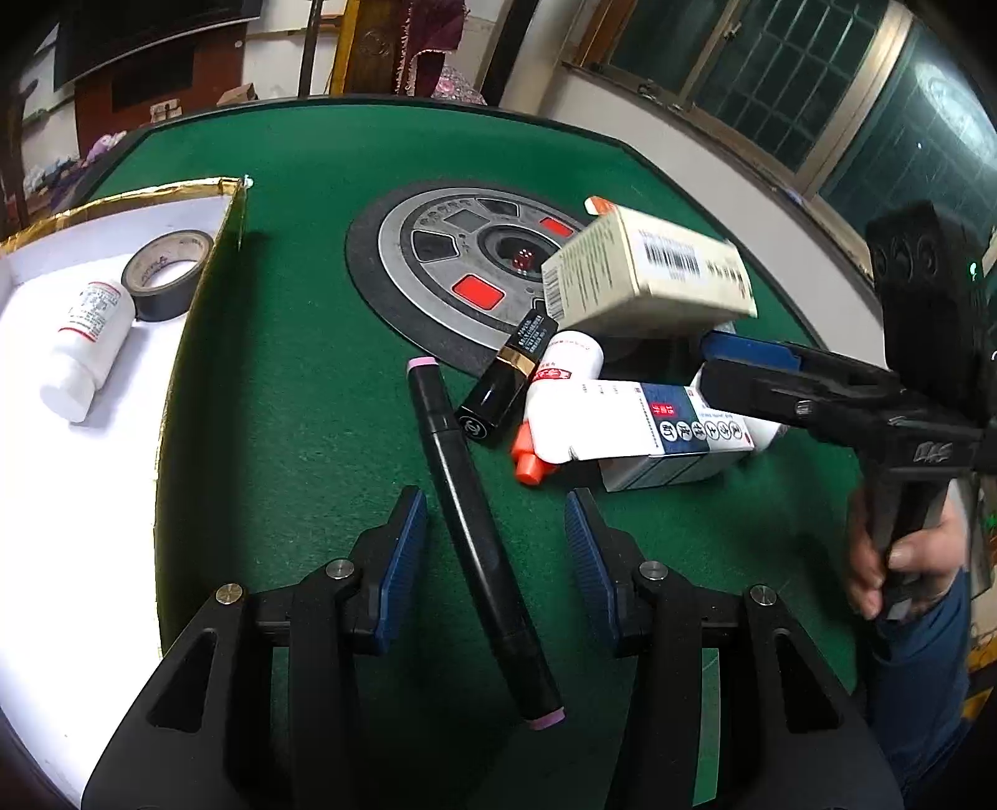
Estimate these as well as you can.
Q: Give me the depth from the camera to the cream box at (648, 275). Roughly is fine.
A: roughly 14 cm
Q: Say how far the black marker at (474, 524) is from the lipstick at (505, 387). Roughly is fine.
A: roughly 6 cm
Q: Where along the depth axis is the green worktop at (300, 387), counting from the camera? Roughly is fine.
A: roughly 15 cm
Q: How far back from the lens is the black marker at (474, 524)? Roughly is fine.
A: roughly 12 cm
